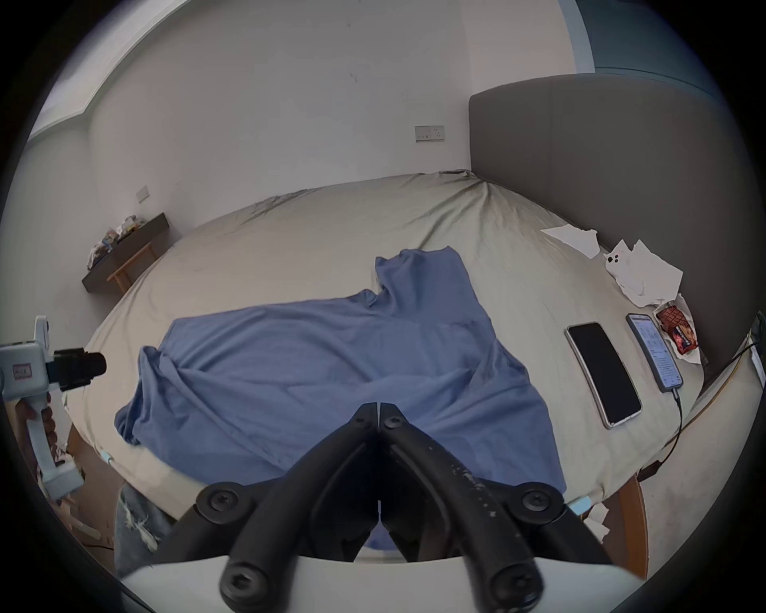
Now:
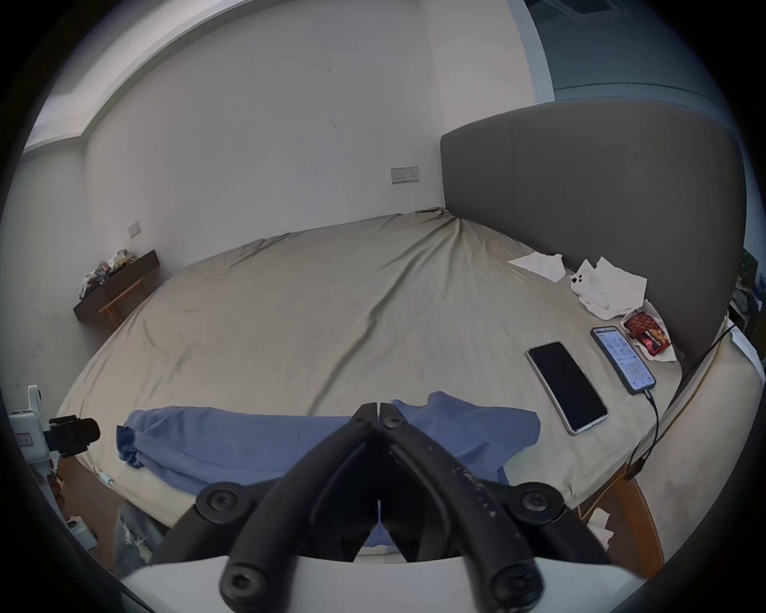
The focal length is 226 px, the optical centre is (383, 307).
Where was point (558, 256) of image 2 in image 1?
[592, 232]
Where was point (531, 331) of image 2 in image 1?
[569, 307]
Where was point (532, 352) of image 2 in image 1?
[571, 330]
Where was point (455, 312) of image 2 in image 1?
[488, 277]
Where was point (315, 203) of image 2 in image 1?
[333, 159]
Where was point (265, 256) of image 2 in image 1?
[279, 212]
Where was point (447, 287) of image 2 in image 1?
[478, 249]
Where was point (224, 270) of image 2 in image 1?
[235, 228]
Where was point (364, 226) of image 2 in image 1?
[384, 184]
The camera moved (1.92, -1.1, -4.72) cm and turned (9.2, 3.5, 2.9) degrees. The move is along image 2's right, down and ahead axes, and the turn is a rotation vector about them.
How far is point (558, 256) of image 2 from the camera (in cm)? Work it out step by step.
In image 1: (592, 232)
Lens distortion: too large to triangulate
Estimated depth ≈ 53.0 cm
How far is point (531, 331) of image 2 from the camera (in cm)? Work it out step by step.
In image 1: (569, 307)
Lens distortion: too large to triangulate
Estimated depth ≈ 35.0 cm
